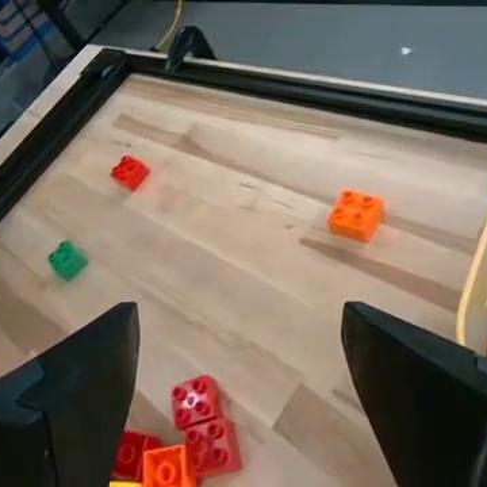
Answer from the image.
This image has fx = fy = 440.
Seen from the camera, is the motion right or left when the hand shifts sideways from where the small red plastic brick at pixel <194, 392> is to where the small green plastic brick at pixel <68, 261> is? left
Would panning the wrist camera slightly left bring the small green plastic brick at pixel <68, 261> nearer the image centre? yes
